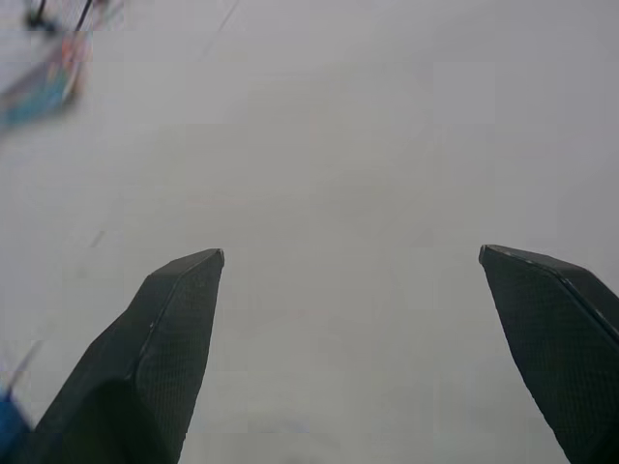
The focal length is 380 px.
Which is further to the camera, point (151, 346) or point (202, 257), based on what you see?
point (202, 257)

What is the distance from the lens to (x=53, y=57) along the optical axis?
1.716 feet

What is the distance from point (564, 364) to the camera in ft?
0.23

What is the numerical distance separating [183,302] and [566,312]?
72 mm

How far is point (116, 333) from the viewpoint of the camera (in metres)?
0.06

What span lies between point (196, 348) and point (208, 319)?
1.1 centimetres

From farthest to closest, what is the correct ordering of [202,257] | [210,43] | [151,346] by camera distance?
[210,43]
[202,257]
[151,346]

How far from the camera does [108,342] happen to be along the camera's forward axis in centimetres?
6.1

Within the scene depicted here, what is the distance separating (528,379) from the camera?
0.267 ft

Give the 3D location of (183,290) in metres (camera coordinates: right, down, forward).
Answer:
(-0.025, 0.011, 0.075)

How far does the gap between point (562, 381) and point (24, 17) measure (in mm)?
718

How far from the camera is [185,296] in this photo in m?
0.07

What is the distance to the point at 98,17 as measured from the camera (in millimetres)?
486

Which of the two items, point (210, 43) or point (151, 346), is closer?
point (151, 346)

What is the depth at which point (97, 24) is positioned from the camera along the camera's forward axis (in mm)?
484

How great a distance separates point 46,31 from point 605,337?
2.371 feet

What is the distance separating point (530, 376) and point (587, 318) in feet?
0.08

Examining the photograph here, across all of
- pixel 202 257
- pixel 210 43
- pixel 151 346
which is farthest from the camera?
pixel 210 43

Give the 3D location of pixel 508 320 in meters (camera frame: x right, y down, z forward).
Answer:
(0.048, 0.021, 0.091)

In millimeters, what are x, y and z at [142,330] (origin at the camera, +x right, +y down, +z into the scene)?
(-27, 16, 62)

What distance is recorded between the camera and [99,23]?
0.48 meters
